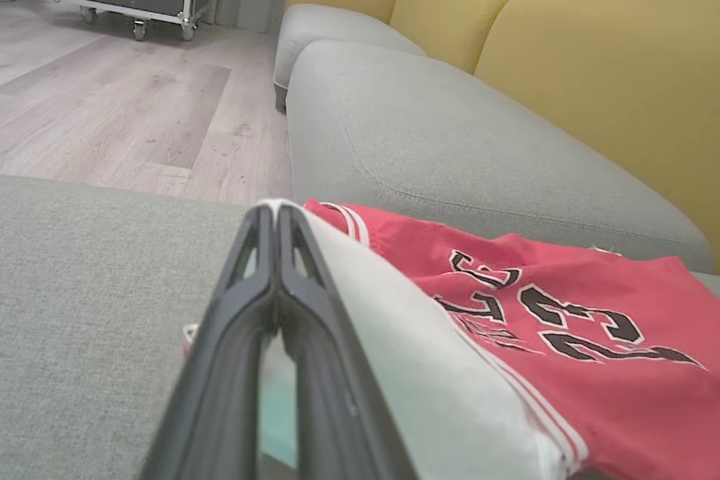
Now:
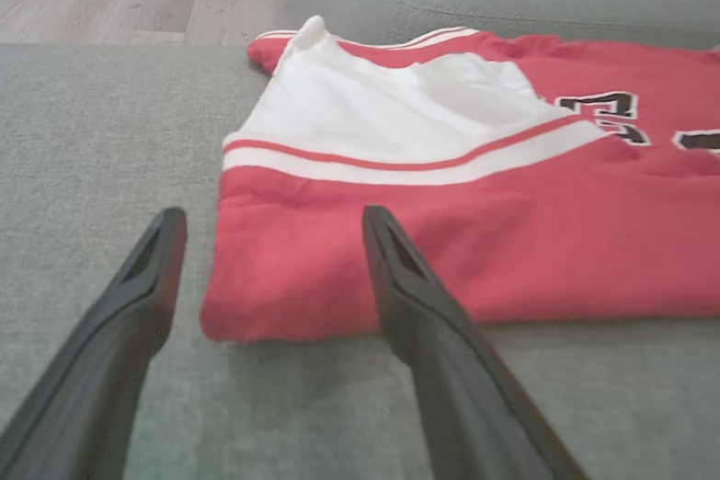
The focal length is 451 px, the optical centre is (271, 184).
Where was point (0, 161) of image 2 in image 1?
[97, 281]
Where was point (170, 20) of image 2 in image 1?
[179, 157]
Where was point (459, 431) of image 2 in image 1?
on the gripper
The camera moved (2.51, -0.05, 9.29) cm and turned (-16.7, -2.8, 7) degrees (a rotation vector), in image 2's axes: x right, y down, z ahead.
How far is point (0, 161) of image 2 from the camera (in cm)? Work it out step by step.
Match in image 1: (97, 281)
Lens distortion: small
Corrected for the turn = (97, 281) rotated by (16.7, 2.8, -7) degrees = (131, 166)
Parallax in x = 131 - 0 = 131 px
Pixels from centre = 131 - 271 = -140 px
Depth = (focal length × move right - pixels from centre × move ahead) / parallax = (451 × 2.51 - (-140) × 9.29) / 131 = (1132.01 - (-1300.6)) / 131 = 2432.61 / 131 = 18.6 cm
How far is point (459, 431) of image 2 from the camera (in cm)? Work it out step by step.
Match in image 1: it moves with the camera, so can't triangulate
Depth by eye ≈ 6.1 cm
